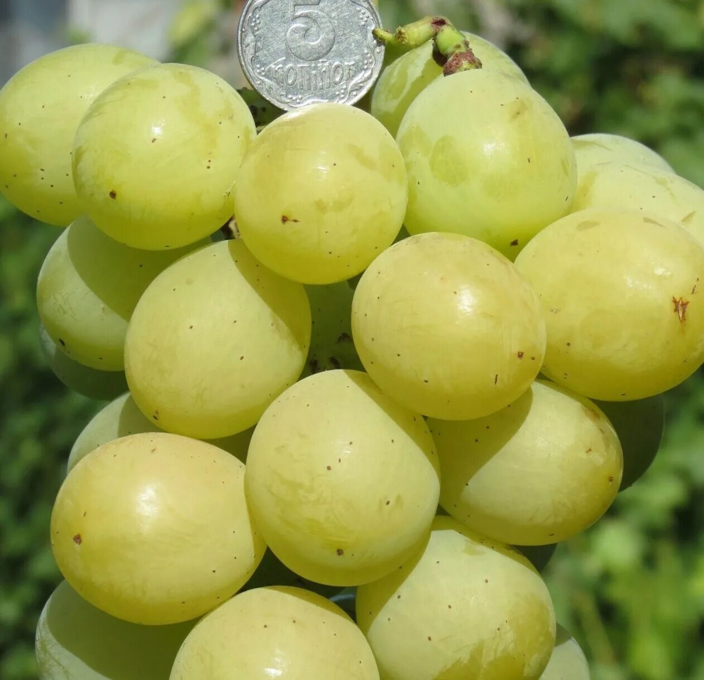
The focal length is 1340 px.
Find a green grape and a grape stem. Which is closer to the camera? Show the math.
Green grape: pixel (342, 480), depth ≈ 19.6 cm
Grape stem: pixel (440, 39), depth ≈ 23.2 cm
Comparison: 19.6 < 23.2
Closer to the camera: green grape
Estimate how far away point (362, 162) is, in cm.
20.6
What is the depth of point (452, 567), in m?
0.208
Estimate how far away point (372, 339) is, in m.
0.201
